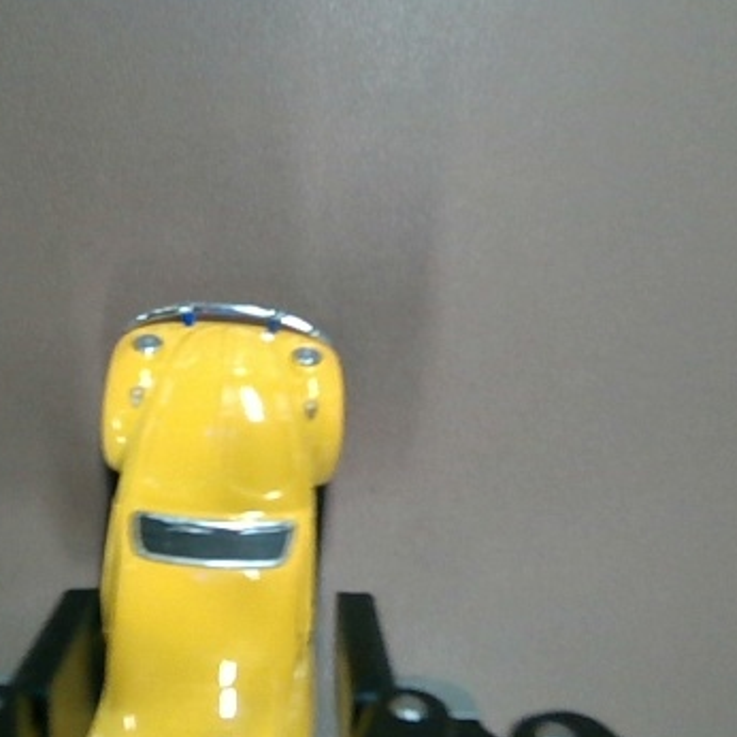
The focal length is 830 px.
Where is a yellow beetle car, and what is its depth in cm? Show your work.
Position in the image: (220, 424)
Edges: (104, 563), (313, 574)
Apparent span = sqrt((313 - 104)^2 + (574 - 563)^2) = 209 px
True span ≈ 3.7 cm
Distance from the camera = focal length * true span / apparent span = 830 * 3.7 / 209 = 14.7 cm
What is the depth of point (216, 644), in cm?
14.3
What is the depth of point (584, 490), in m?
0.184
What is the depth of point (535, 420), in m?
0.182
